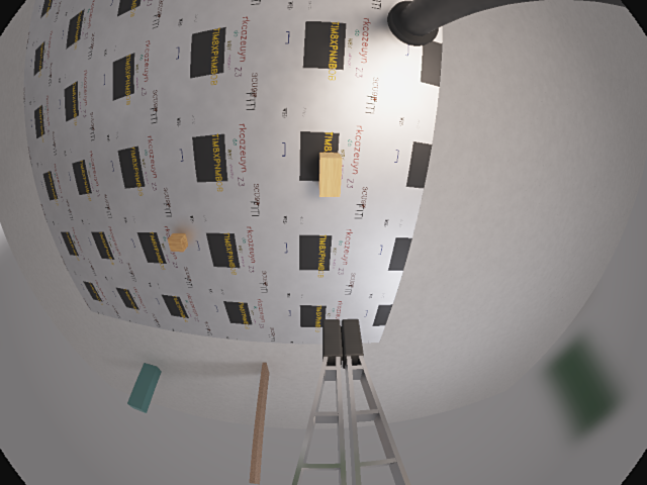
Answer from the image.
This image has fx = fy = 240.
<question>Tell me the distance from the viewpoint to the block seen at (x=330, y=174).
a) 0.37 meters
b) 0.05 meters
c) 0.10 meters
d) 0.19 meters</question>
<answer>a</answer>
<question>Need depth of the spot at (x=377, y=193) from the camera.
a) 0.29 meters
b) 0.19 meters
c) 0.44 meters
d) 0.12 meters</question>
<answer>c</answer>
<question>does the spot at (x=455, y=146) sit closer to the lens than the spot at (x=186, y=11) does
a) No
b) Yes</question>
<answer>a</answer>
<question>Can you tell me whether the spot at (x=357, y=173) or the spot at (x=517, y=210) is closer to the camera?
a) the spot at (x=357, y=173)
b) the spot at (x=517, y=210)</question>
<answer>a</answer>
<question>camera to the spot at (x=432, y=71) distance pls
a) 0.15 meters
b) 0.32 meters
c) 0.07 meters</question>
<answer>b</answer>
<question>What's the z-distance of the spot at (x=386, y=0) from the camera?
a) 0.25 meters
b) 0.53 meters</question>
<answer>a</answer>
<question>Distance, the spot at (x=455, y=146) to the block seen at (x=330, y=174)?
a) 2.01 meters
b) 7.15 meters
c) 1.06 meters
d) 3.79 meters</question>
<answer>c</answer>
